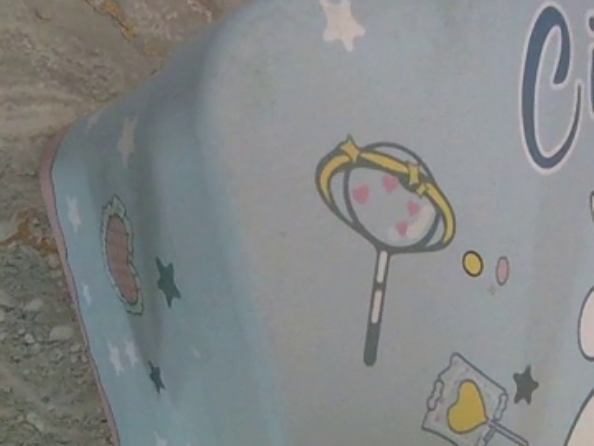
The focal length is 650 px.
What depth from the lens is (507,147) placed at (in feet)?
0.294

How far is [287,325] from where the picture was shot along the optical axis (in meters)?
0.070

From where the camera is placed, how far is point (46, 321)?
0.125 meters

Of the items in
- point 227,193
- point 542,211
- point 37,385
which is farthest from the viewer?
point 37,385

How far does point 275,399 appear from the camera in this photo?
0.229 feet

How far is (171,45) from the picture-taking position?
5.60 inches

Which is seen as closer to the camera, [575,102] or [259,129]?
[259,129]

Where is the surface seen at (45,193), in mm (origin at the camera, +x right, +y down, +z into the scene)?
(-48, -6, 124)

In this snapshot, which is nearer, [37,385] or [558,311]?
[558,311]

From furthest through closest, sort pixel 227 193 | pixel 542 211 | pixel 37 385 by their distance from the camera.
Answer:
pixel 37 385 > pixel 542 211 > pixel 227 193

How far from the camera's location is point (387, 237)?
7.7cm

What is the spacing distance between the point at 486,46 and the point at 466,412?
0.161 feet

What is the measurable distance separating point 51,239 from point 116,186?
4.3cm

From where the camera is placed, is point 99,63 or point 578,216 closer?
point 578,216

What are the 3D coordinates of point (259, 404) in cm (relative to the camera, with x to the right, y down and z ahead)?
(-0.4, 2.0, 7.1)

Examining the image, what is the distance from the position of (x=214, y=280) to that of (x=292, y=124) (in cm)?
1.9

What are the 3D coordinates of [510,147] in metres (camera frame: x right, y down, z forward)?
(0.030, -0.011, 0.090)

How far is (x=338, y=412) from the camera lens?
7.3 centimetres

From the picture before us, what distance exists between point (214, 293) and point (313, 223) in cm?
1.4

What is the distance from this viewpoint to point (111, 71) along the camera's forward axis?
134mm

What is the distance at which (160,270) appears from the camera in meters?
0.084

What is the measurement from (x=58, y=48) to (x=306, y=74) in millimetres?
76

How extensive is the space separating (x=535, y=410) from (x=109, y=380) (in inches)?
3.04
